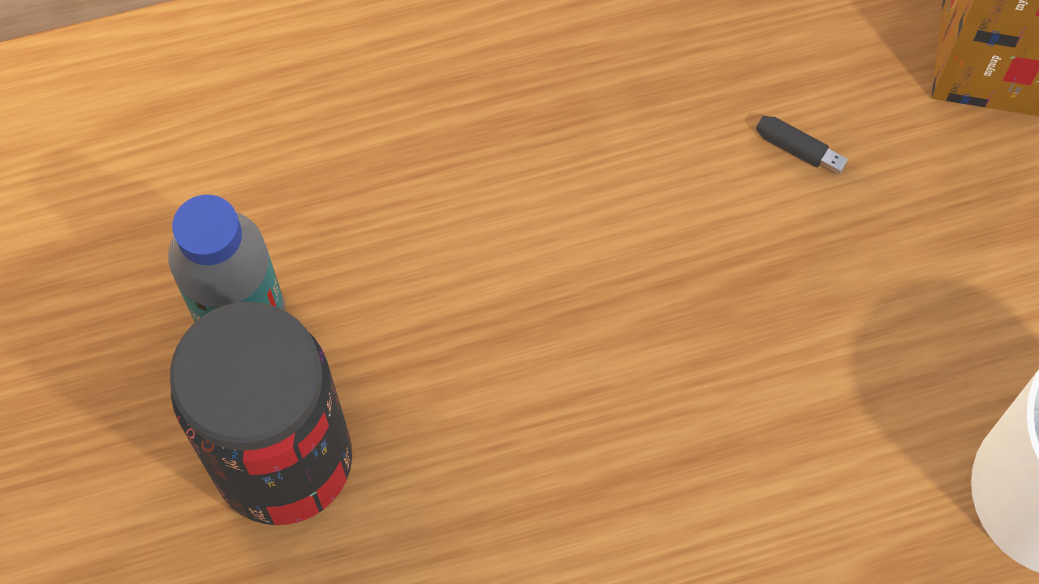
Can you estimate how far the plug located at column 799, row 143 is from the bottle located at column 220, row 257?

About 31.5 cm

How much is the distance from point column 194, row 445 to the jar located at column 261, row 412?

About 4.6 cm

Is the jar located at column 261, row 412 further away from the camera than the plug located at column 799, row 143?

No

How far is point column 501, row 207 away from point column 1015, row 495?

About 30.0 cm

Next: point column 194, row 445 or point column 109, row 363, which is closer to the camera?

Point column 194, row 445

Note to self: check how much farther point column 211, row 177 is from the camera than the bottle located at column 220, row 257.

About 12.9 cm

What's the camera depth reading for point column 501, row 207?

About 95.8 cm

